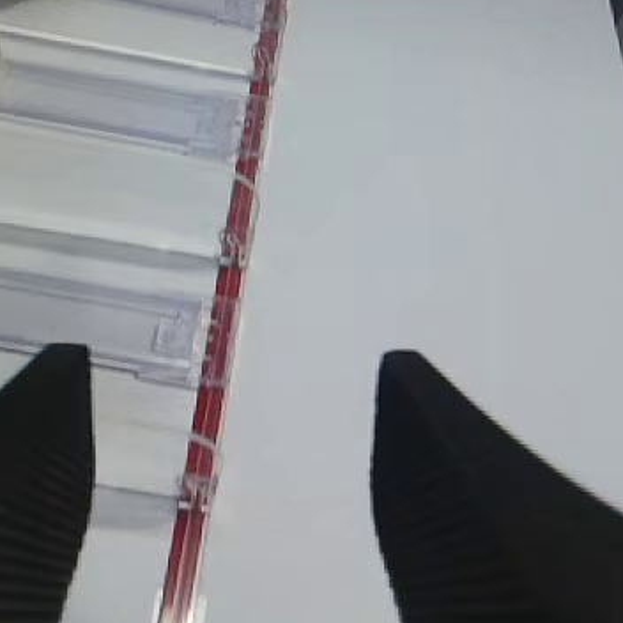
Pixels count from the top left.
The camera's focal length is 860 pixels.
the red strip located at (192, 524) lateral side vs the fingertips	left
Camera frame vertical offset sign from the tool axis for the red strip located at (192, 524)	down
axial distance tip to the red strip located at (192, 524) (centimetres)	14.0
